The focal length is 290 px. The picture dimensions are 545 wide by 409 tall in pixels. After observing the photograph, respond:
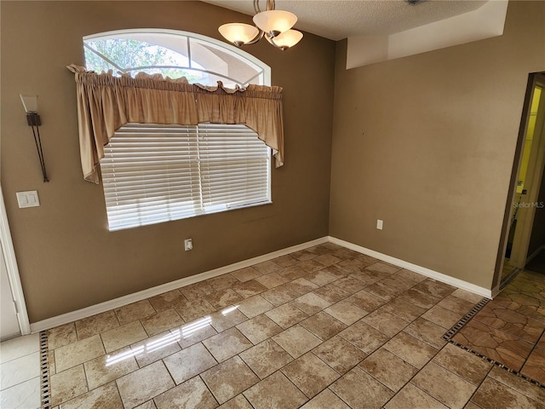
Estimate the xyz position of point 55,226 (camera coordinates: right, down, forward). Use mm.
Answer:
(-1810, 181, 2420)

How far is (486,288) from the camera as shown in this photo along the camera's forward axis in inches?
117

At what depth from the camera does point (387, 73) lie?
3.46 metres

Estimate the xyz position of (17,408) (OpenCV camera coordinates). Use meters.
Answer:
(-1.57, 1.25, 1.78)

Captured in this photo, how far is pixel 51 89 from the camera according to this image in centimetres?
225

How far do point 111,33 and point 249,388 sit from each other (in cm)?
298

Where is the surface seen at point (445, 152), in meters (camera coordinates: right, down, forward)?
(1.85, -0.56, 3.09)

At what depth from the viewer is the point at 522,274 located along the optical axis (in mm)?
3420

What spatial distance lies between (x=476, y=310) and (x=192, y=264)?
2.89m

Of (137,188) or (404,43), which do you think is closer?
(137,188)

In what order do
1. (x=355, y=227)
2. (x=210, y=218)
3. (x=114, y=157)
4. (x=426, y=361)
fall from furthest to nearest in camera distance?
1. (x=355, y=227)
2. (x=210, y=218)
3. (x=114, y=157)
4. (x=426, y=361)

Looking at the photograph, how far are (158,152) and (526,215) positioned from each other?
4.23 metres

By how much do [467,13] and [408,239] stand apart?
2508 millimetres

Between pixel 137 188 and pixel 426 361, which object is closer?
pixel 426 361

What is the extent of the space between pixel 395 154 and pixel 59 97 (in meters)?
3.44

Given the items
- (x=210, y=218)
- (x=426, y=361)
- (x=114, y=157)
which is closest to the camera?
(x=426, y=361)

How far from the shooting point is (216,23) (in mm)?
2936

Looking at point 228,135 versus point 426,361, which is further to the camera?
point 228,135

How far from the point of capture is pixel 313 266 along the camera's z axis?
3709 mm

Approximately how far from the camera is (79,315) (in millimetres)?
2625

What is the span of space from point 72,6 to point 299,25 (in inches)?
88.2

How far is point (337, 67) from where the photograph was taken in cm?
400

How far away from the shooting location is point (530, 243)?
3.60m
